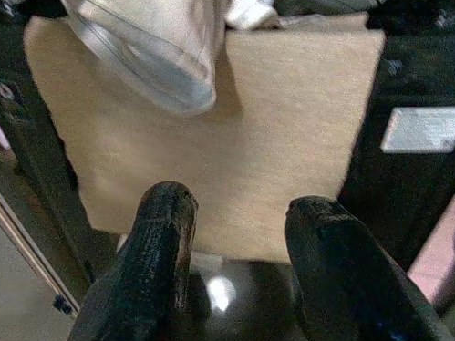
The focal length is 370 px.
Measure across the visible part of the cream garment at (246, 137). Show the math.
True span ≈ 31.5 cm
Edge pixels: (63, 139), (353, 137)
Apparent span = √((353 - 63)² + (139 - 137)²) = 290 px
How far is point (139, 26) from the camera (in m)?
0.283
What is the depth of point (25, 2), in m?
0.390
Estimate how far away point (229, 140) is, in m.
0.366
